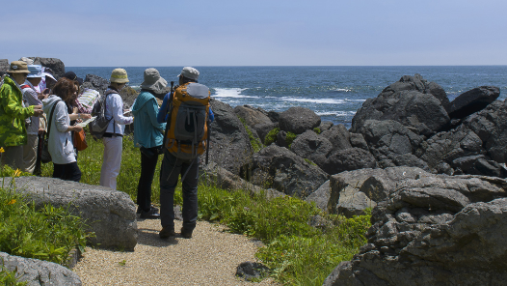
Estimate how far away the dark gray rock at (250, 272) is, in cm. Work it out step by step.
Endpoints: (236, 269), (269, 272)
Actual size ≈ 36.5 cm
Size in the image = √((269 − 236)² + (272 − 269)²) = 33 px
Focal length ≈ 520 px
Depth = focal length × actual size / size in the image = 520 × 36.5 / 33 = 575.2 cm
